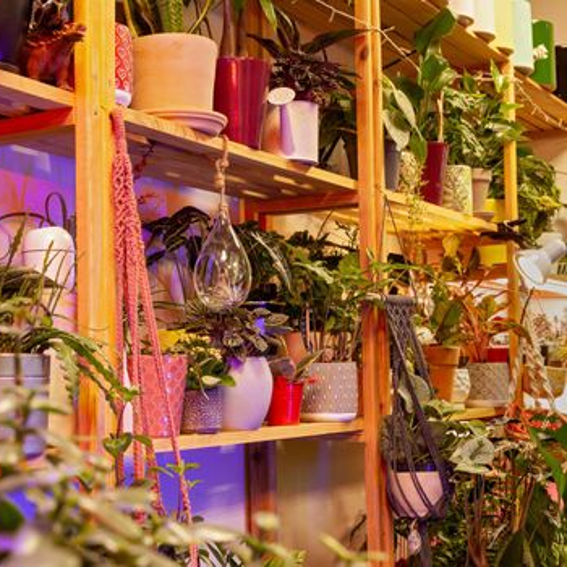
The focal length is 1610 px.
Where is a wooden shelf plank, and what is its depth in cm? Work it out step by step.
Location: (203, 153)
Endpoints: (130, 140), (353, 190)
Size in pixels = sqrt((353 - 130)^2 + (190 - 140)^2) = 229 px
True size: about 51.0 cm
Distance = focal length * true size / size in pixels = 1610 * 51.0 / 229 = 358.6 cm
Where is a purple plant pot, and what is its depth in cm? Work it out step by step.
Location: (242, 96)
Endpoints: (238, 57), (247, 144)
Size in pixels = sqrt((247 - 238)^2 + (144 - 57)^2) = 87 px
True size: about 19.0 cm
Distance = focal length * true size / size in pixels = 1610 * 19.0 / 87 = 351.6 cm
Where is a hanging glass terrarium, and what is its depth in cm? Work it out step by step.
Location: (222, 258)
Endpoints: (222, 310), (225, 138)
Size in pixels = sqrt((225 - 222)^2 + (310 - 138)^2) = 172 px
True size: about 35.8 cm
Distance = focal length * true size / size in pixels = 1610 * 35.8 / 172 = 335.1 cm
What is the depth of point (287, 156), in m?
3.617
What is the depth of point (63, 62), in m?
3.000
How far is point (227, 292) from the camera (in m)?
3.353
